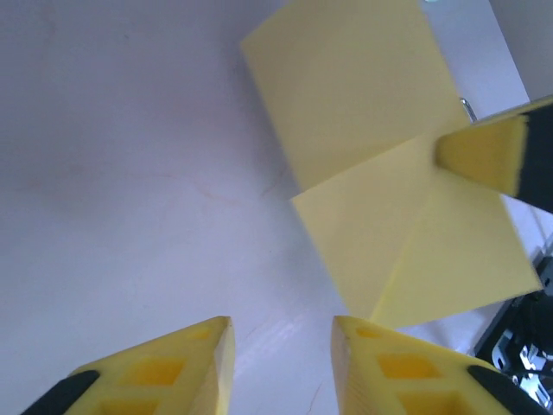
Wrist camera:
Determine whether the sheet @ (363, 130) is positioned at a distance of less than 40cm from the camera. yep
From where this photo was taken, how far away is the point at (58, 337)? 15.9cm
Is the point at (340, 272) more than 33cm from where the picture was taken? nope
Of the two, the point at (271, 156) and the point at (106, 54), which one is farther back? the point at (271, 156)
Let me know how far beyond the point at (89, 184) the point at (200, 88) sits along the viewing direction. 4.4cm
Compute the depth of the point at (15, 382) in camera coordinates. 14.9cm
